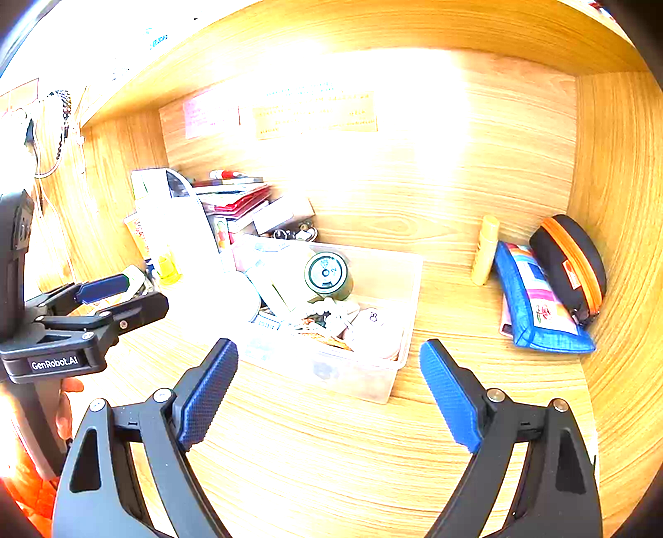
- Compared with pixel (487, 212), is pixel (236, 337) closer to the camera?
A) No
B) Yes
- B)
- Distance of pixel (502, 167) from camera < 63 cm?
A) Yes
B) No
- A)
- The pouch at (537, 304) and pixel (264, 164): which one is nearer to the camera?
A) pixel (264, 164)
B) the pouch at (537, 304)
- B)
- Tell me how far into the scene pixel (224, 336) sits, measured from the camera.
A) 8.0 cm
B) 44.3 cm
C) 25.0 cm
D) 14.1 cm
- C)
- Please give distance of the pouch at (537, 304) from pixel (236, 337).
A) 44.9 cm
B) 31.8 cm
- B)
